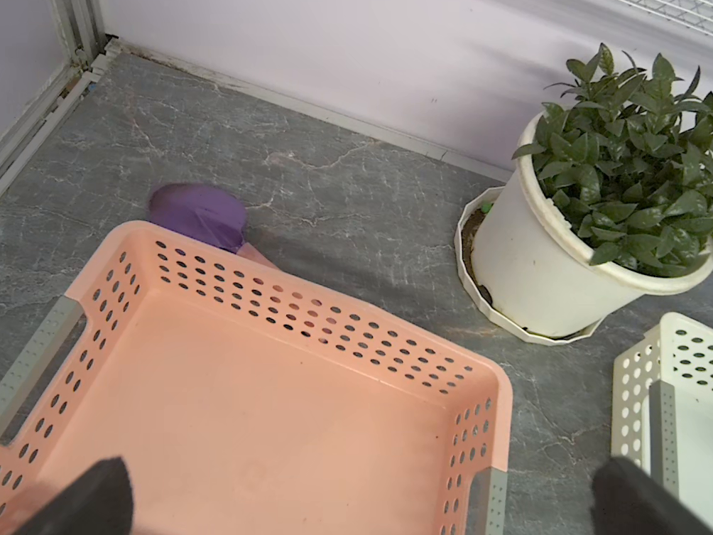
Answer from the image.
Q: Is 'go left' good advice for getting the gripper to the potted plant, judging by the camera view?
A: No
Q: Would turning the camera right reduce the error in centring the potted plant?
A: Yes
